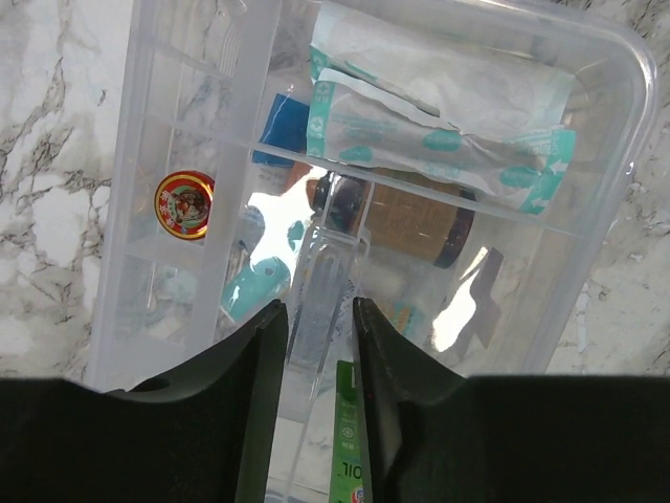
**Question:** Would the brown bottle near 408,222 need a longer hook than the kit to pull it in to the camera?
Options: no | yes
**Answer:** yes

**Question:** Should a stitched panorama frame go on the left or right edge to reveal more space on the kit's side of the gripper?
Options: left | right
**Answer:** right

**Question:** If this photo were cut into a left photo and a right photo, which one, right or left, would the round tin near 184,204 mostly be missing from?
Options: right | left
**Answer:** right

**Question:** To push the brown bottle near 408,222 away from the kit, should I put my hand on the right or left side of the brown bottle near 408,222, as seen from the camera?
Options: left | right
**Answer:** right

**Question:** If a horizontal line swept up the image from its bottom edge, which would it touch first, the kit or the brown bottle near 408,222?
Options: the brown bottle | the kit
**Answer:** the brown bottle

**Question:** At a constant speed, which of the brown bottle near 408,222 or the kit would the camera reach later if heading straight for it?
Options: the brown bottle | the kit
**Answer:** the brown bottle

